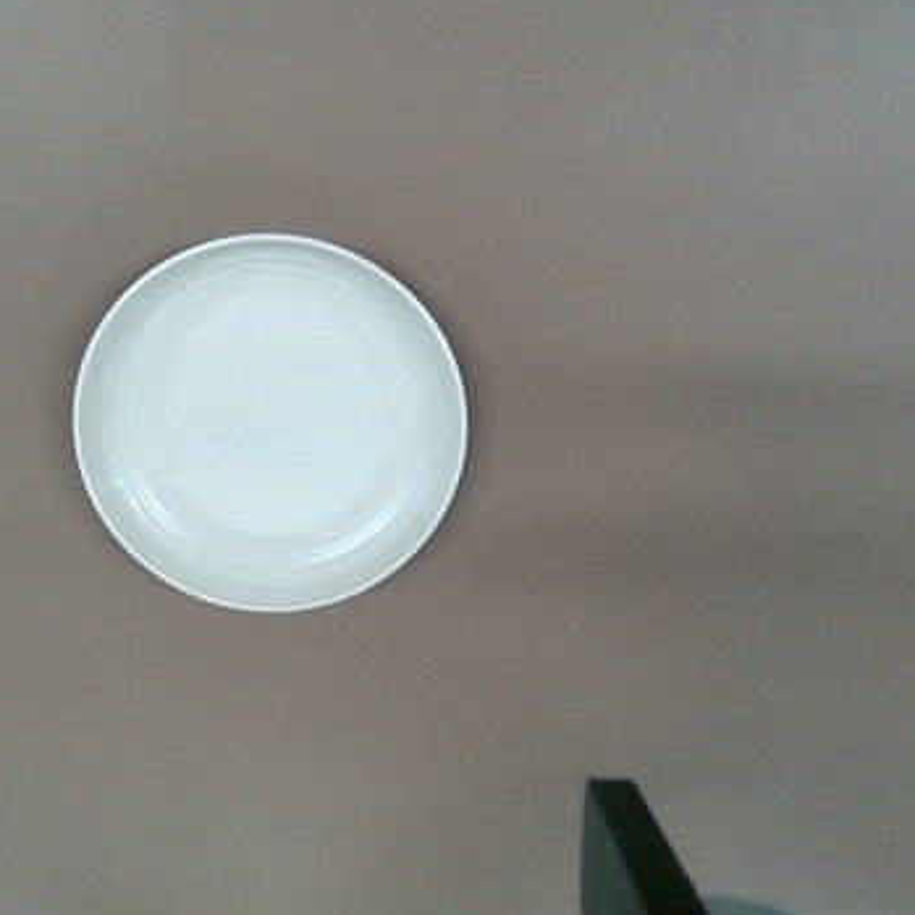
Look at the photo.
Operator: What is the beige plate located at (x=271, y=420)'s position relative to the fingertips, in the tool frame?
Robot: Move 3.2 centimetres left, 2.2 centimetres up and 37.5 centimetres forward.
